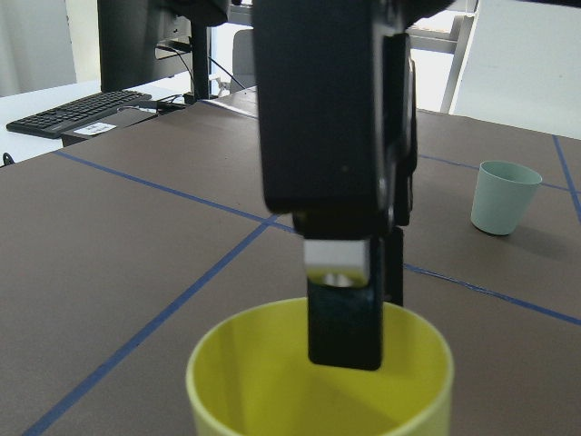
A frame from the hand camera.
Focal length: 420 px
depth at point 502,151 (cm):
90.4
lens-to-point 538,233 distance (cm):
59.4
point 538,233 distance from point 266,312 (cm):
57.2
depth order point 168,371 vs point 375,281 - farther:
point 168,371
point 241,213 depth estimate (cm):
56.7
